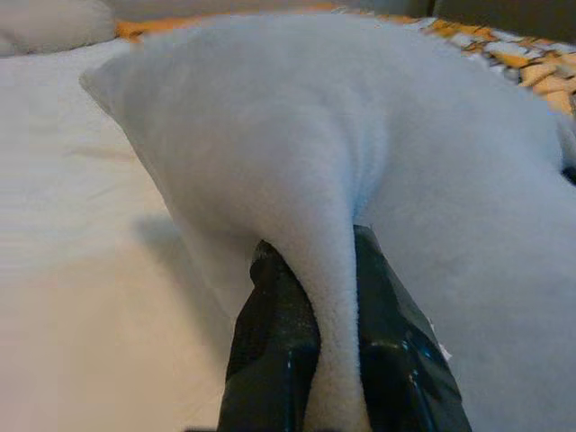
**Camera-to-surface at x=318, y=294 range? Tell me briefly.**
Roughly 6.4 centimeters from the viewpoint.

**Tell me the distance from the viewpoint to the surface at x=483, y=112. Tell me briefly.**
13.1 centimeters from the camera.

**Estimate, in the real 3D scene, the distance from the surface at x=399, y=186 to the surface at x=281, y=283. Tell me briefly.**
Estimated: 5.8 centimeters.

